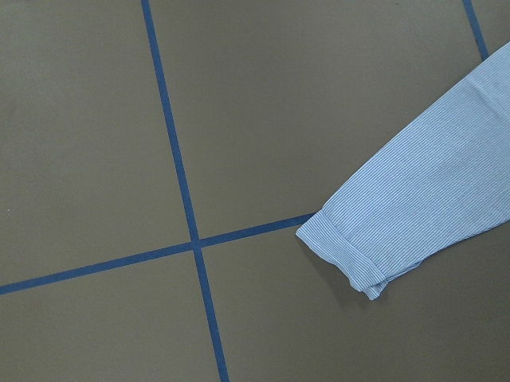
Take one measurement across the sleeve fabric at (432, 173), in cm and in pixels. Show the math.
Actual size ≈ 14.8 cm
Edges: (398, 133), (481, 231)
Apparent size = √((481 − 398)² + (231 − 133)²) = 128 px
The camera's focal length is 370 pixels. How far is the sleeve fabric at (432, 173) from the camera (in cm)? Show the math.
Depth = focal length × actual size ÷ apparent size = 370 × 14.8 ÷ 128 = 42.8 cm
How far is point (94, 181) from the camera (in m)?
0.453
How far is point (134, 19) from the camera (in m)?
0.477
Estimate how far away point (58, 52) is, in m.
0.474
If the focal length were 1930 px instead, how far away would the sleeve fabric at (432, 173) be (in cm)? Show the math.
Depth = focal length × actual size ÷ apparent size = 1930 × 14.8 ÷ 128 = 223.2 cm
